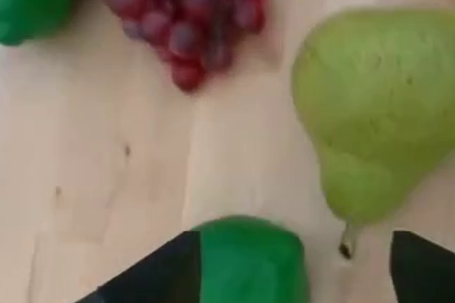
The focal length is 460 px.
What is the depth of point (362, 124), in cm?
16.7
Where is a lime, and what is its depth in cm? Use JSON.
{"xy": [247, 296], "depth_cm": 17.5}
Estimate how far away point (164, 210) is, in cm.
25.2
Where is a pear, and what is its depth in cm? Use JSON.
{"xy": [393, 100], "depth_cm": 15.9}
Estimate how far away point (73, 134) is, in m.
0.276
